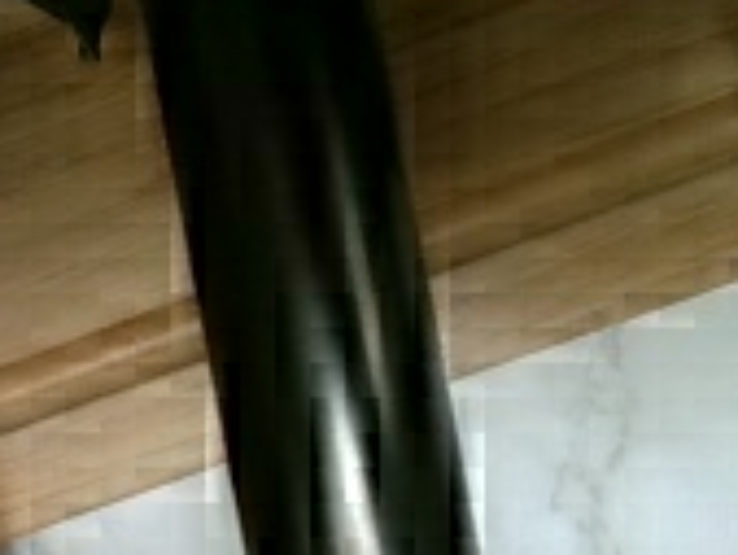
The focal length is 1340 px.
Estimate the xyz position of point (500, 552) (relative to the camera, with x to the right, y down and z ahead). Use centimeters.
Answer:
(2.0, 4.3, 21.2)

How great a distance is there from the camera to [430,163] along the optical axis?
0.657 ft

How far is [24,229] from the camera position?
195mm

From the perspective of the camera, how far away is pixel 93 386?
7.78 inches

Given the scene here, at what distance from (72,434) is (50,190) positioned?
0.121 ft

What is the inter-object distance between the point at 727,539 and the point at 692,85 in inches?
2.71

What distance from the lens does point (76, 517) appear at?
0.21 m

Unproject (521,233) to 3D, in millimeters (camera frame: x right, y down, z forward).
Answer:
(22, -6, 202)

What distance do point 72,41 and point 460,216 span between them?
6.3 cm

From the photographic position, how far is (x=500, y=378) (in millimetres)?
213

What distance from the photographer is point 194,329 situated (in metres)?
0.20

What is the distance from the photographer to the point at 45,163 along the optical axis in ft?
0.64

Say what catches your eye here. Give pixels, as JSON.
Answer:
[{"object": "handle", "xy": [320, 461]}]

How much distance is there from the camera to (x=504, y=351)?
20.5cm
